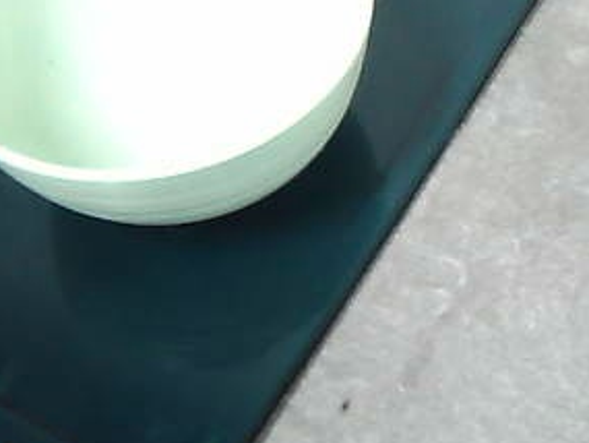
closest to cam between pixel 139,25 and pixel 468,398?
pixel 468,398
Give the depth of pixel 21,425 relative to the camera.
about 28 centimetres
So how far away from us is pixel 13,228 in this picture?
about 32 centimetres
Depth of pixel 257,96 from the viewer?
about 33 centimetres
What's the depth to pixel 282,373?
about 28 centimetres
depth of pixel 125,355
about 29 centimetres
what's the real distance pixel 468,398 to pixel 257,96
about 13 centimetres
